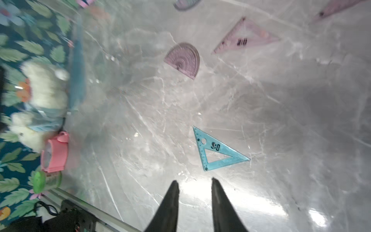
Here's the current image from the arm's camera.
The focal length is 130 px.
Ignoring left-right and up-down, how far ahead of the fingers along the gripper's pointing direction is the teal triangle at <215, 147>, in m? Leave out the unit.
0.115

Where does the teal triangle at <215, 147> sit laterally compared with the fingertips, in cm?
right 4.1

